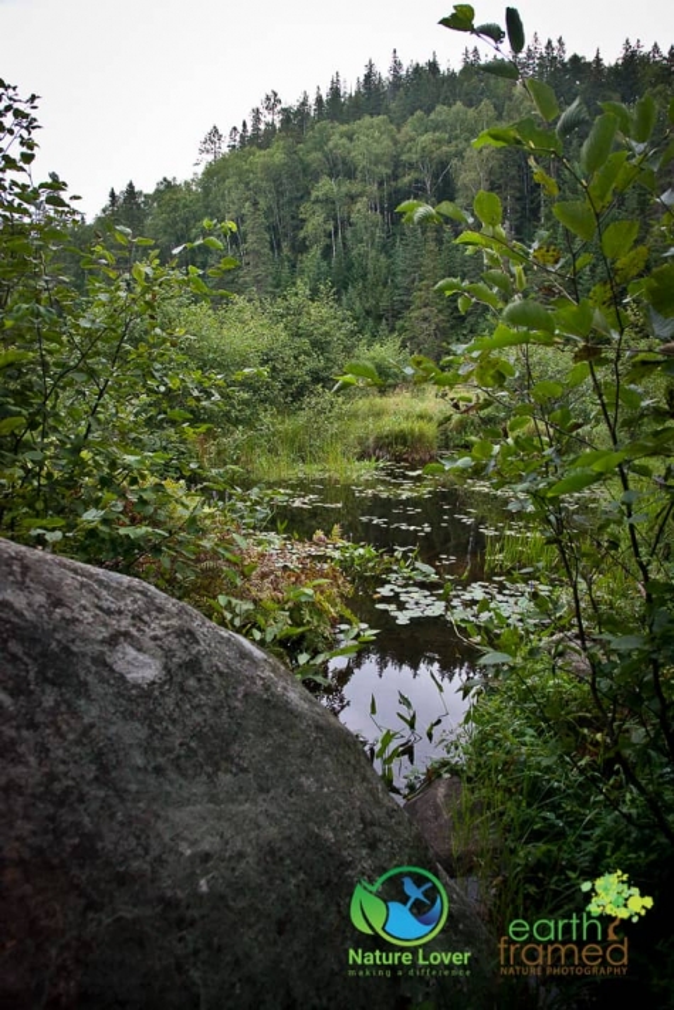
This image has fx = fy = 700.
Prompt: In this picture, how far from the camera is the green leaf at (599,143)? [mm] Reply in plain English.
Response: Looks like 757 mm.

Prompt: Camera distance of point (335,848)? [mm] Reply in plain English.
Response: Depth: 874 mm.

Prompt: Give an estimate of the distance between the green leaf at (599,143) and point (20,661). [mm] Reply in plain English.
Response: roughly 863 mm

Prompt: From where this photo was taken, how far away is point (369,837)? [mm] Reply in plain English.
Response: Close to 908 mm.

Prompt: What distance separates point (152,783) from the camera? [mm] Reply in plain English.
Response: Roughly 809 mm from the viewpoint.

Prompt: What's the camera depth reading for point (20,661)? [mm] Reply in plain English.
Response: It's about 799 mm away.

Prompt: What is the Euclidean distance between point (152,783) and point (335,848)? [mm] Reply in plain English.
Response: 246 mm or so.

